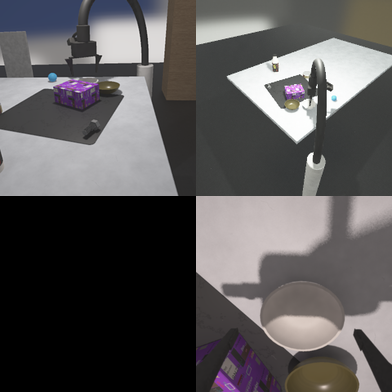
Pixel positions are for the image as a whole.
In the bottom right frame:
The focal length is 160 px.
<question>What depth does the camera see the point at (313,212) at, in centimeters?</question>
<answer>15.4 cm.</answer>
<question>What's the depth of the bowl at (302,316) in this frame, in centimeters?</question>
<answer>20.6 cm.</answer>
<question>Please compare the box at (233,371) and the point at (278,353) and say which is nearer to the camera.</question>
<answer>The box at (233,371).</answer>
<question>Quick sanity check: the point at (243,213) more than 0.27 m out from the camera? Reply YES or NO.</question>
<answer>NO.</answer>
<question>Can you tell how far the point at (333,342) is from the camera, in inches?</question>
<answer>9.0 in.</answer>
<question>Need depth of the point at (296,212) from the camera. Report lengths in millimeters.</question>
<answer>155 mm.</answer>
